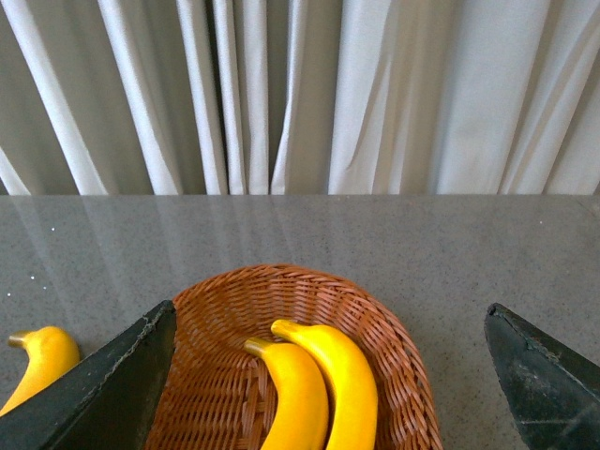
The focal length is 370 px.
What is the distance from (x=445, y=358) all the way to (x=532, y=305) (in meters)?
0.137

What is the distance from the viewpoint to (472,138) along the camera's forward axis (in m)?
0.561

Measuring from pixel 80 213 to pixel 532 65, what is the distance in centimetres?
70.4

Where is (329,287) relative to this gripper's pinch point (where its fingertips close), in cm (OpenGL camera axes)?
(2.0, -3.3, -25.9)

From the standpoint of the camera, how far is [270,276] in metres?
0.370

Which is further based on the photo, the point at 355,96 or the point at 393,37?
the point at 355,96

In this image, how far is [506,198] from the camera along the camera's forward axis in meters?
0.616

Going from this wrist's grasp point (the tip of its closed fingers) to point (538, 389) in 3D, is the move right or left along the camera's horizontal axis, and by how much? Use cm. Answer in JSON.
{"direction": "right", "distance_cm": 4.4}

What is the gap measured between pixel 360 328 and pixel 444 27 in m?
0.412

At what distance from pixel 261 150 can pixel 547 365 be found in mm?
551

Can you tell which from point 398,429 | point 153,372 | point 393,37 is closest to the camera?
point 153,372

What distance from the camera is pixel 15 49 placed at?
0.542m

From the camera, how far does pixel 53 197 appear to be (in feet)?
2.150

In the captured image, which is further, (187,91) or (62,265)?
(187,91)

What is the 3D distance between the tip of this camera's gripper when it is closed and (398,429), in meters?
0.205

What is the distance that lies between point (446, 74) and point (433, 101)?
1.61 inches

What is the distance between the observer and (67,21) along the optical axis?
525mm

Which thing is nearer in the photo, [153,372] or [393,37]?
[153,372]

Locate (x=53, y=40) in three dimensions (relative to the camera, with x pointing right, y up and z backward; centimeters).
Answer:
(-34.8, 26.7, -52.2)

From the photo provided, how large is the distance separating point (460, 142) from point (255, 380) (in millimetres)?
458

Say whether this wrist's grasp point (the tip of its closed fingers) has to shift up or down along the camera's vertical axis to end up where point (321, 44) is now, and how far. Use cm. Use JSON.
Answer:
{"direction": "up", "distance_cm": 27.8}

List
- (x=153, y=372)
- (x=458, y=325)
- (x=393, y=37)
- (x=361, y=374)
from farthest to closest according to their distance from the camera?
(x=393, y=37), (x=458, y=325), (x=361, y=374), (x=153, y=372)

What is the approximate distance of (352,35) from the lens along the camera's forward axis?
475 millimetres

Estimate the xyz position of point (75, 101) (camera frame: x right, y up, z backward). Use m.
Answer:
(-0.346, 0.197, -0.569)

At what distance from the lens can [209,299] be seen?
0.359m

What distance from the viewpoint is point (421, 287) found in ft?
1.454

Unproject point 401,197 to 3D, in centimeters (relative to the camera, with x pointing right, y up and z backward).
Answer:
(17.1, 5.4, -62.8)
